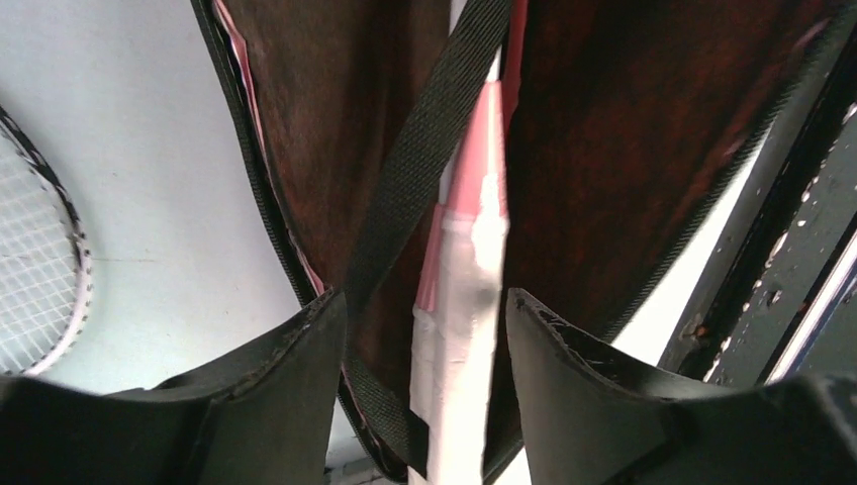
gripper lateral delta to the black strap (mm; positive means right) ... 3
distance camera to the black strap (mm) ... 134
